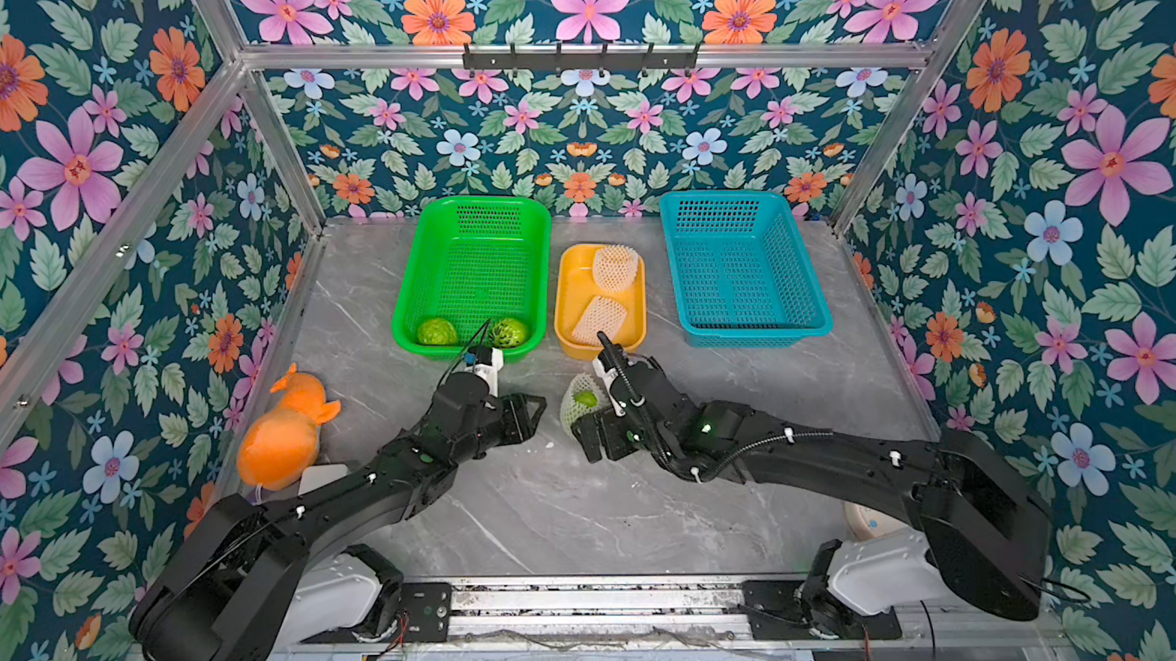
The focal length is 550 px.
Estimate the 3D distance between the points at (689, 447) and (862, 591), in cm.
24.4
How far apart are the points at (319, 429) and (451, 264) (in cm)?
40.8
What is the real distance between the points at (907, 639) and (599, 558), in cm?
41.7
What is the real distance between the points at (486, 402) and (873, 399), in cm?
69.1
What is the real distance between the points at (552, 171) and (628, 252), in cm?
24.9
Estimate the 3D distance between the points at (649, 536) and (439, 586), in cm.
31.3
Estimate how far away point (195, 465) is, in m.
0.87
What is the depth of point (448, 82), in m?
1.01
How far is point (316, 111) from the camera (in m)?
1.05
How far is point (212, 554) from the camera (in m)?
0.43
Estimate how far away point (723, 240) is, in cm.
118.2
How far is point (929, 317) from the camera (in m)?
1.00
